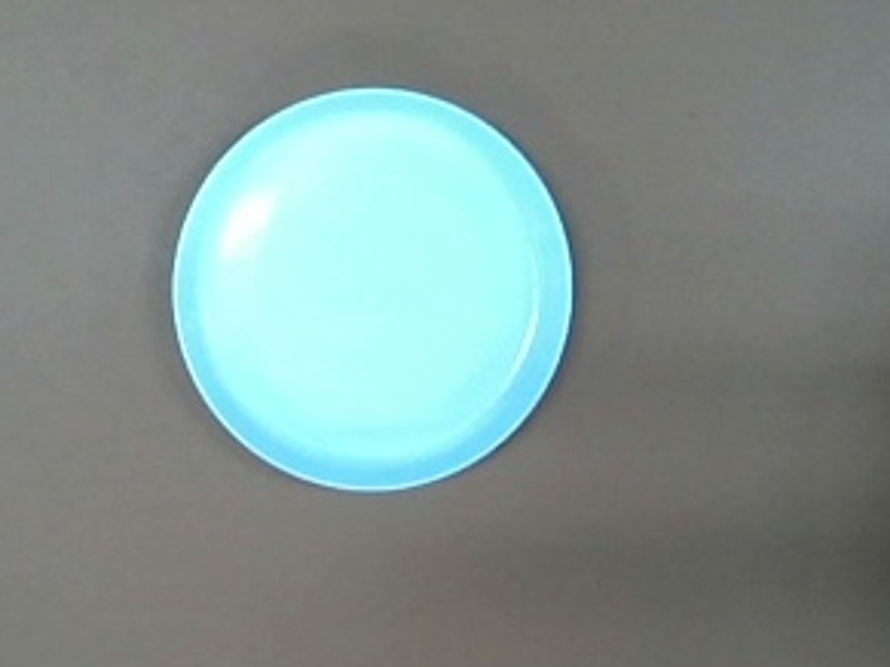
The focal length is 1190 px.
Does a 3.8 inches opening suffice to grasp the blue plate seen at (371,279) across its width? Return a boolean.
false
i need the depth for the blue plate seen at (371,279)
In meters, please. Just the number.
0.563
